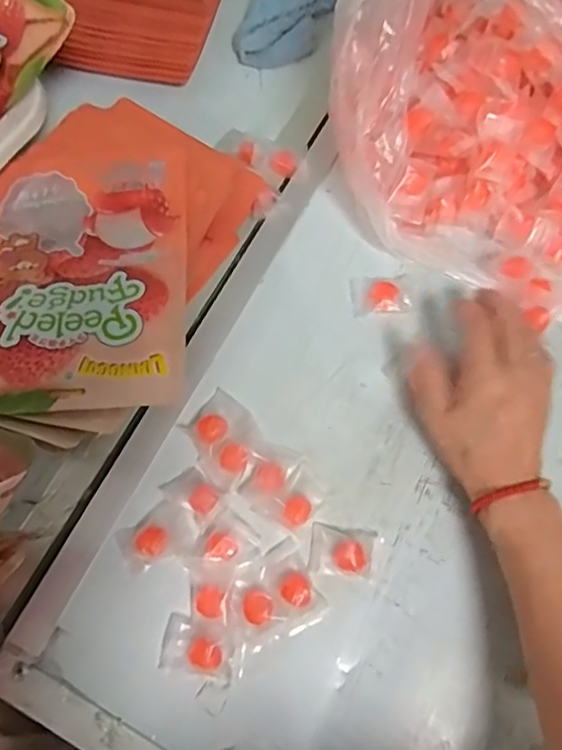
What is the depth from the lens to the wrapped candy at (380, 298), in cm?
44.4
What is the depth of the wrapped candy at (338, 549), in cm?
38.5
